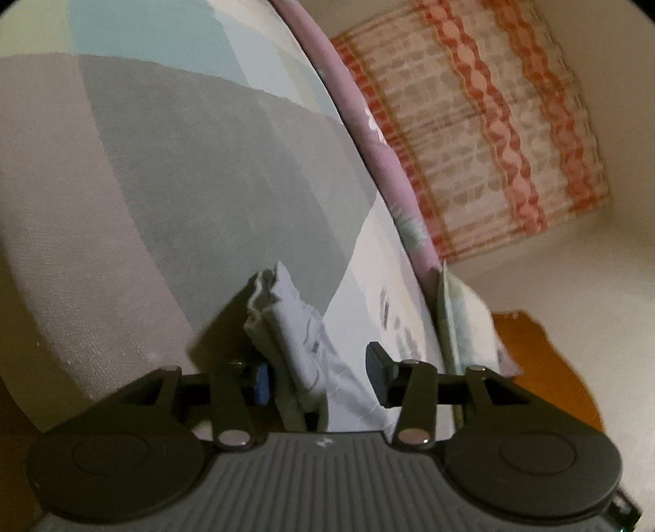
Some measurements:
What's the depth of pixel (124, 263) in this frame (feet)? Leave out the unit. -> 0.3
What's the depth of pixel (445, 57) in this frame (feet)? Leave out the unit. -> 6.3
What's the depth of pixel (576, 209) in this frame (feet)? Leave out the unit. -> 7.0
What's the depth of pixel (475, 226) in this frame (feet)? Leave out the unit. -> 8.1
What's the depth of pixel (310, 281) in this frame (feet)? Leave out the unit. -> 0.8
What's the depth of pixel (266, 27) in this frame (feet)? Leave out the unit. -> 1.6
Say the depth of pixel (580, 341). In feet, please. Leave out the unit. -> 4.4
